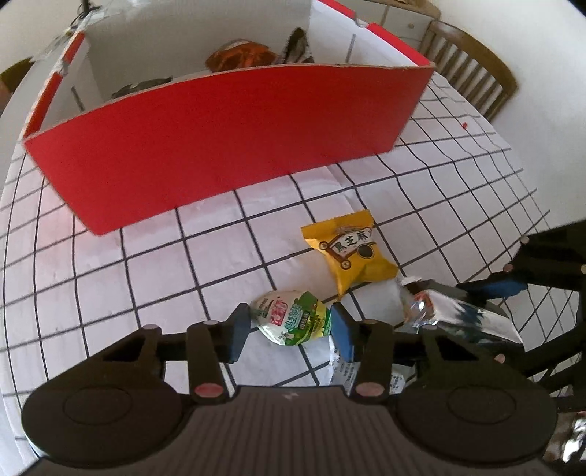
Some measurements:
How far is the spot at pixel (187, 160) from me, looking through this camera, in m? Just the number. 0.153
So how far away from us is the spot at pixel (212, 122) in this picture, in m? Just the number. 0.135
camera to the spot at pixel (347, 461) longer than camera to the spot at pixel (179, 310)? no
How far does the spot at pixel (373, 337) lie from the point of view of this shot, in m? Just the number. 0.088
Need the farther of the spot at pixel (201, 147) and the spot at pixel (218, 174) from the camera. spot at pixel (218, 174)
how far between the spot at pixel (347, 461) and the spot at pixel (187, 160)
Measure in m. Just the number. 0.164
